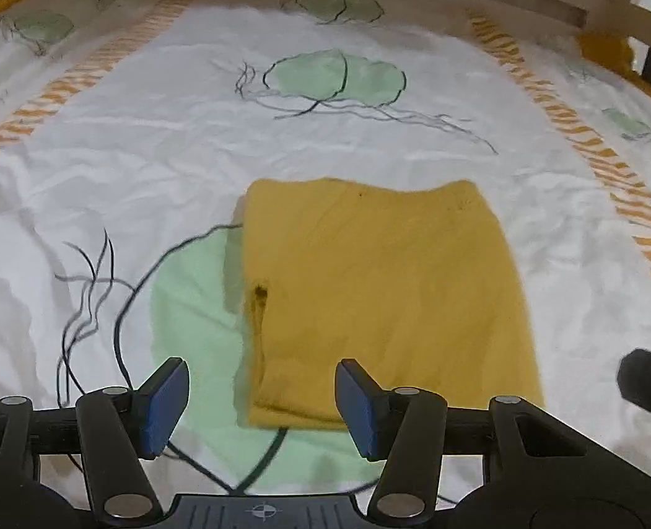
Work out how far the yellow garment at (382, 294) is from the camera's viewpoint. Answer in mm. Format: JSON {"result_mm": 313}
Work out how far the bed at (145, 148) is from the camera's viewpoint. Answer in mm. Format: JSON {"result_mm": 475}
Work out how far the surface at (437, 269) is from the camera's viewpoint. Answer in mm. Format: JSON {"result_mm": 333}
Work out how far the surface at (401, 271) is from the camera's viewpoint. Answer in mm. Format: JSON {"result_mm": 329}
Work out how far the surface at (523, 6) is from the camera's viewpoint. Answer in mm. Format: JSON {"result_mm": 1234}
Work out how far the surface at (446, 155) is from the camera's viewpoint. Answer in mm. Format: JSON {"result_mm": 540}
